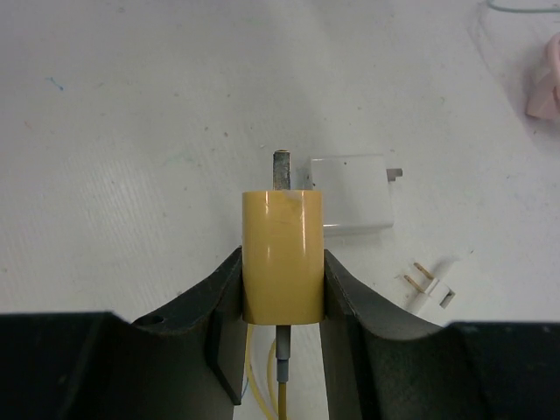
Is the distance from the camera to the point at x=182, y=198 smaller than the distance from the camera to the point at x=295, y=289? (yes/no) no
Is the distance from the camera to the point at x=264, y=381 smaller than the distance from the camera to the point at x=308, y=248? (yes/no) no
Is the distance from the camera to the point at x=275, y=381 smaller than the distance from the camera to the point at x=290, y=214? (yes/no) no
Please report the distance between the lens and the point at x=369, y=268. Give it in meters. 0.258 m
